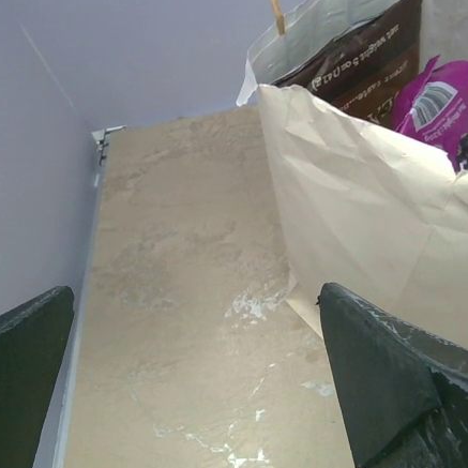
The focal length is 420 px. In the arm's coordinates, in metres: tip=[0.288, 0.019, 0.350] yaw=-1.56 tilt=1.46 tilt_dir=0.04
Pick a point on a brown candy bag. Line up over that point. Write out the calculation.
Brown candy bag: pixel (361, 69)
Going straight down, the gripper lands at: (283, 438)
Offset right in the image ≈ 0.107 m
Offset up in the image ≈ 0.226 m
Image right, in the arm's axes = (cos(yaw), sin(yaw)) = (cos(-1.56), sin(-1.56)) = (0.011, -1.000)
Image up, in the arm's axes = (-sin(yaw), cos(yaw)) = (1.000, 0.011)
Move = offset right · image right + offset up · image up = 0.107 · (0.011, -1.000) + 0.226 · (1.000, 0.011) = (0.227, -0.105) m
New position = tip + move = (0.288, 0.019) + (0.227, -0.105) = (0.515, -0.086) m
Distance to move = √(0.227² + (-0.105)²) = 0.250 m
Lined up already (within 0.02 m)? 0.250 ≥ 0.02, so no
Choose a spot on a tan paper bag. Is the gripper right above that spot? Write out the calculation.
Tan paper bag: pixel (450, 251)
Going straight down, the gripper lands at: (283, 438)
Offset right in the image ≈ 0.128 m
Offset up in the image ≈ 0.064 m
Image right, in the arm's axes = (cos(yaw), sin(yaw)) = (cos(-1.56), sin(-1.56)) = (0.011, -1.000)
Image up, in the arm's axes = (-sin(yaw), cos(yaw)) = (1.000, 0.011)
Move = offset right · image right + offset up · image up = 0.128 · (0.011, -1.000) + 0.064 · (1.000, 0.011) = (0.065, -0.127) m
New position = tip + move = (0.288, 0.019) + (0.065, -0.127) = (0.353, -0.108) m
Distance to move = √(0.065² + (-0.127)²) = 0.143 m
Lined up (within 0.02 m)? 0.143 ≥ 0.02, so no
